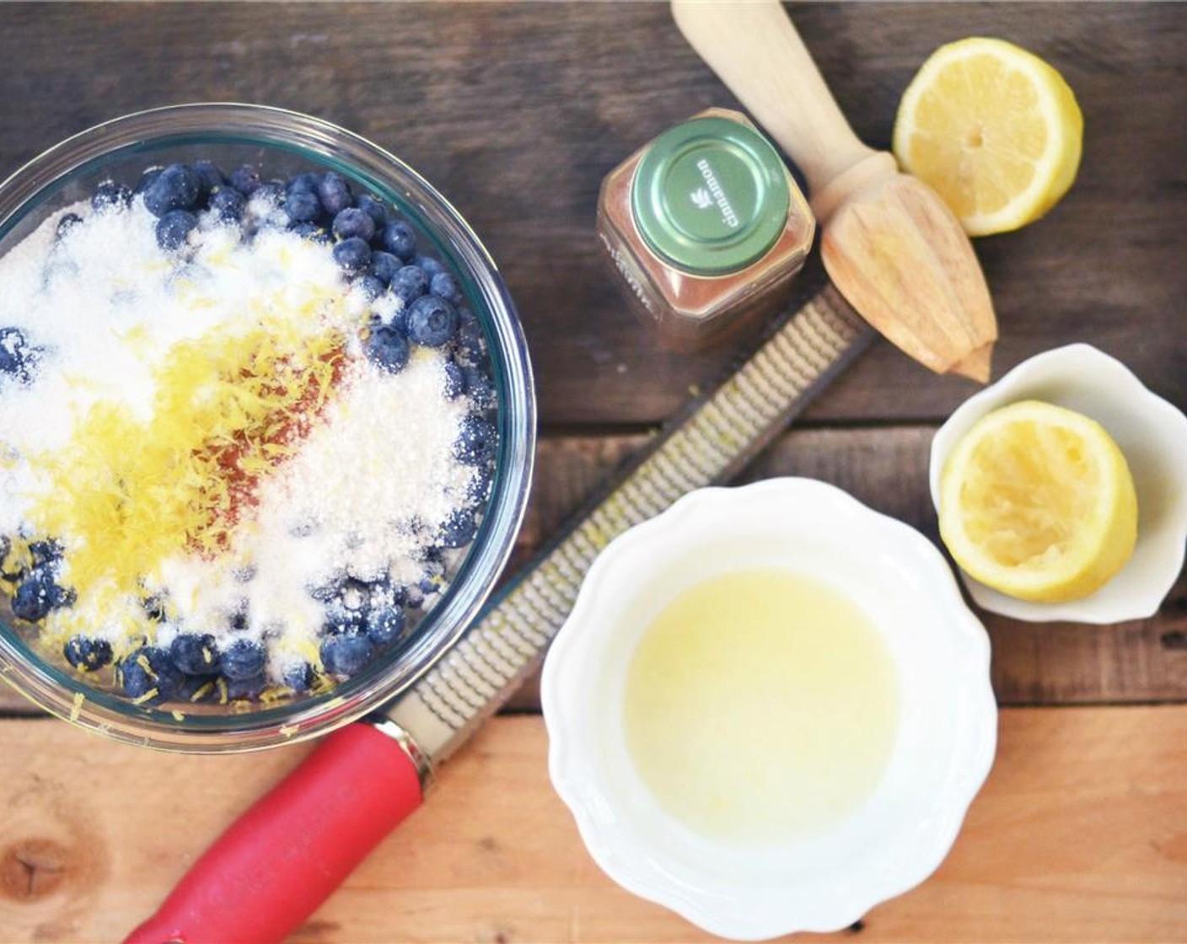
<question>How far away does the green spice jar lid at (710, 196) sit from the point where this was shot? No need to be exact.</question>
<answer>About 51 cm from the camera.</answer>
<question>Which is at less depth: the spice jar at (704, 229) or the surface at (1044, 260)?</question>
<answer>The spice jar at (704, 229) is closer to the camera.</answer>
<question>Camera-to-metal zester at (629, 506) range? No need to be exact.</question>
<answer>I'd say 56 cm.</answer>
